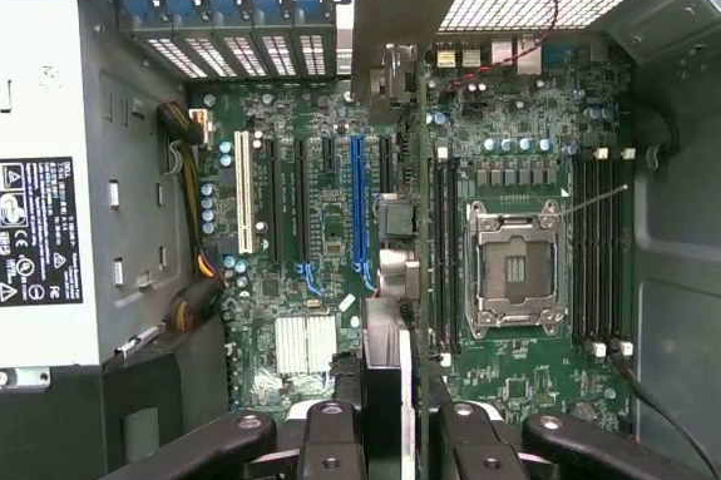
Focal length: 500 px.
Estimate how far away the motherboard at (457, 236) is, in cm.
37.2
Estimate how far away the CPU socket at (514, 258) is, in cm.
37.1
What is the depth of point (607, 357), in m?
0.375
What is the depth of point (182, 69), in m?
0.319
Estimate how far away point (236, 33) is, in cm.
25.6
